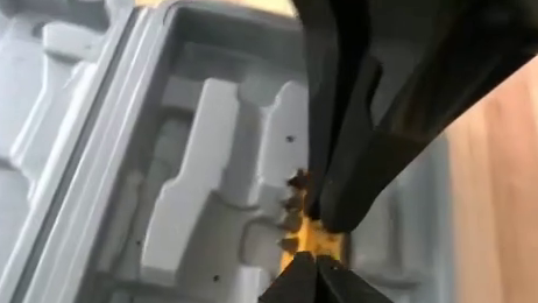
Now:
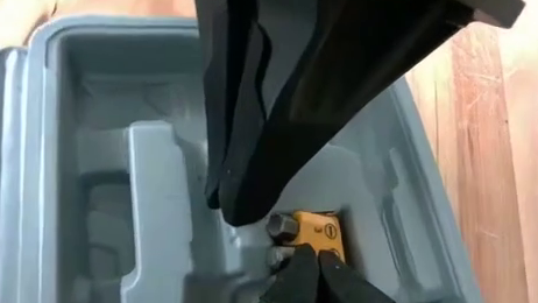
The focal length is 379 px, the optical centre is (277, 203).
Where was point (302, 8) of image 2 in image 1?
moved
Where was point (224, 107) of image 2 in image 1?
moved
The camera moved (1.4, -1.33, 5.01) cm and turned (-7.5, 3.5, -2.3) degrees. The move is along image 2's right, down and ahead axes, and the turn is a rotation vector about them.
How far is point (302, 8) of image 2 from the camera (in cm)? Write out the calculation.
In image 1: it moved, so can't triangulate
Depth by eye ≈ 7.6 cm
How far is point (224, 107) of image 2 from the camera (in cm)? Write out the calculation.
In image 1: it moved, so can't triangulate
Depth by eye ≈ 9.4 cm
